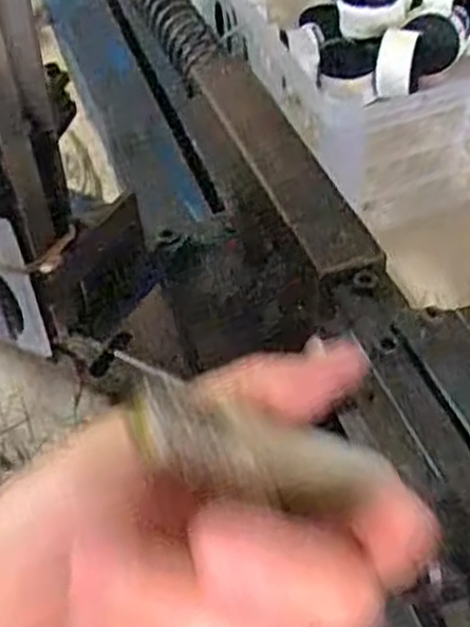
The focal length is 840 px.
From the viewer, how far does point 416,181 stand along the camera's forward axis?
1.800 ft

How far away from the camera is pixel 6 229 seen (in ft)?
1.224

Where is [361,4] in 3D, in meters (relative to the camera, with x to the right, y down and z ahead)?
(0.097, -0.236, 0.644)

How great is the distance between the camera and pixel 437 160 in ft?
1.771

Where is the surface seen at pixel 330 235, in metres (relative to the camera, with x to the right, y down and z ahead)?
(0.038, -0.031, 0.341)

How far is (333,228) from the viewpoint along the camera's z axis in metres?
0.342

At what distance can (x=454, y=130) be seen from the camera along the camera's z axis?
522 millimetres

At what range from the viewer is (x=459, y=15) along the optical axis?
2.106ft

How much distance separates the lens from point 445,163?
0.543 meters

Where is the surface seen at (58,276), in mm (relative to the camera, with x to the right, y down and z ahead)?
(-82, -17, 389)

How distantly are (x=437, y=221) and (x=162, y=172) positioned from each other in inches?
7.60

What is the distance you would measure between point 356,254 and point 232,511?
170 millimetres

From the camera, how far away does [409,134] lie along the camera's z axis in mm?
513

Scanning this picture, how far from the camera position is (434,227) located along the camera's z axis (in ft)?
1.836
